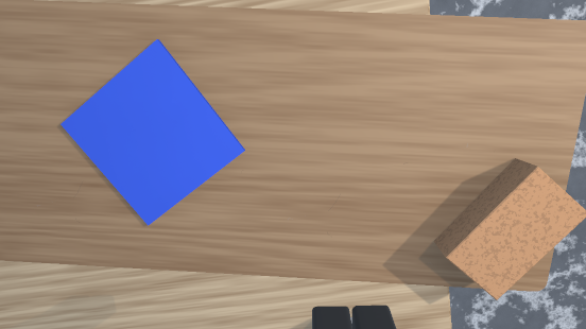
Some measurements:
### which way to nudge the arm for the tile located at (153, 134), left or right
Left.

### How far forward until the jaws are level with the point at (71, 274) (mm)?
244 millimetres.

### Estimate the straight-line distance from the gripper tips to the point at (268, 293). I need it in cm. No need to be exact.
27 centimetres.

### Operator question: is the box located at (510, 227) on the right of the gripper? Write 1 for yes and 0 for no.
1

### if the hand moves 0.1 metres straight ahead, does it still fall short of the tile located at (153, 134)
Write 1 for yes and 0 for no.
1

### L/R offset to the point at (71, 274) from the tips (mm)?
216 millimetres left.

